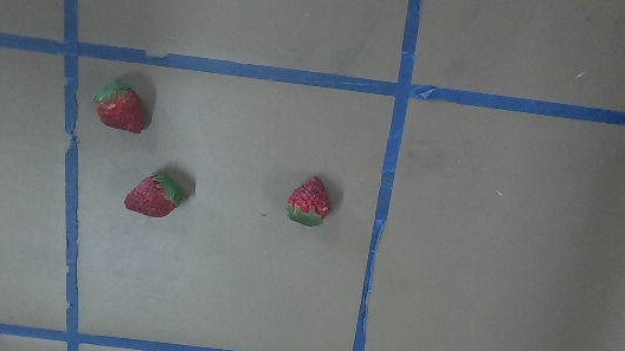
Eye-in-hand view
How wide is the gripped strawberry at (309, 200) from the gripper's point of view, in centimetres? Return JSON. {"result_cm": 3.2}
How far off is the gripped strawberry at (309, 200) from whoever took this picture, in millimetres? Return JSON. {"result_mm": 399}
